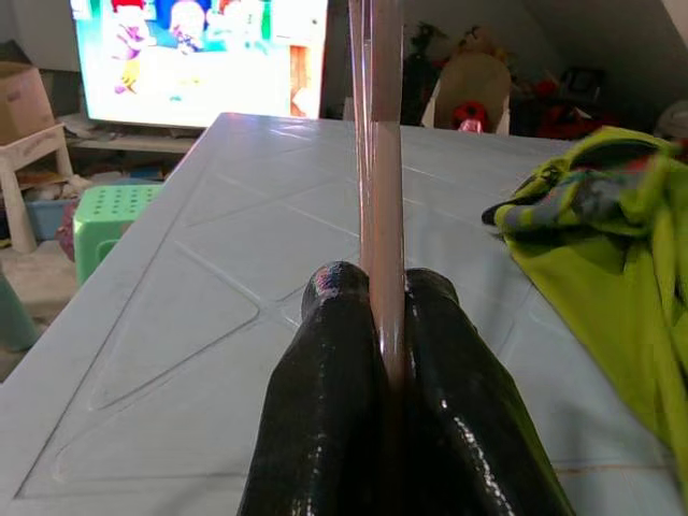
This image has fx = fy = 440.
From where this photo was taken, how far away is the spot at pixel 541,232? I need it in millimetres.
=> I'd estimate 315 mm.
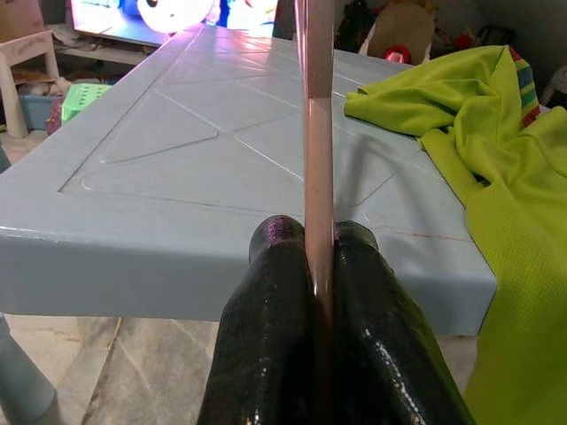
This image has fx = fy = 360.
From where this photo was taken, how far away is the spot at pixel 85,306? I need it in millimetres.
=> I'd estimate 140 mm.
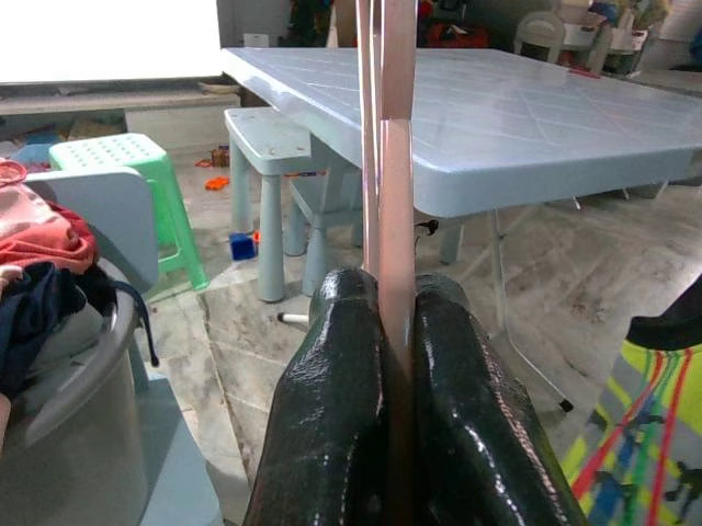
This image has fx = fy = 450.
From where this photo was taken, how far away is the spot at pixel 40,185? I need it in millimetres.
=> I'd estimate 527 mm.
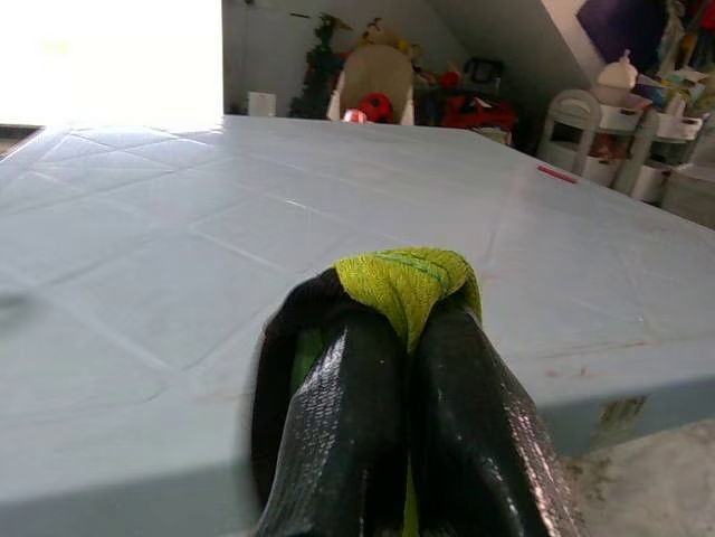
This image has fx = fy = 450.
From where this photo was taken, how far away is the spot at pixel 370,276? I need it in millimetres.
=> I'd estimate 79 mm.
